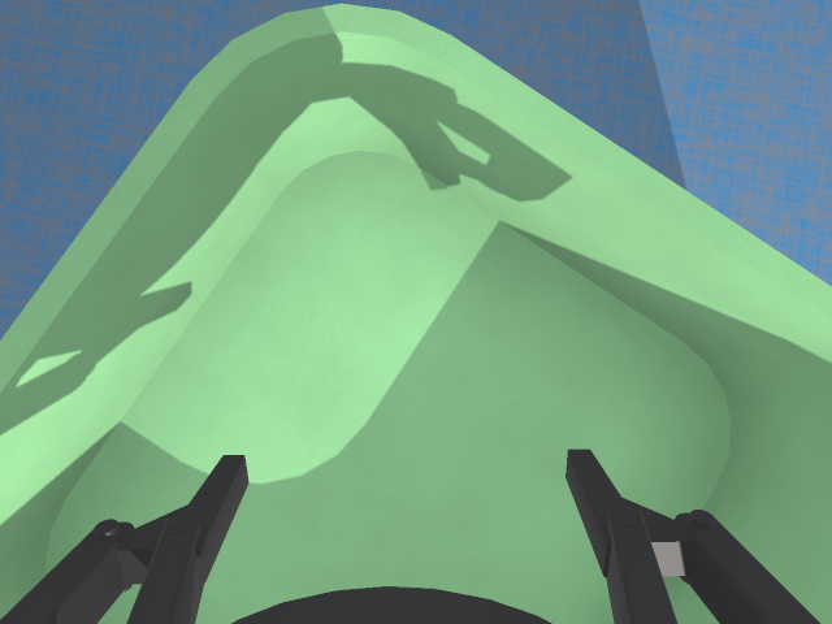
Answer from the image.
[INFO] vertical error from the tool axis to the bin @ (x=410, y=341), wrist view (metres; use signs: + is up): +0.010
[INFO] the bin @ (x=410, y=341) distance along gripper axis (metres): 0.057
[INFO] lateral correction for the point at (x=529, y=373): right
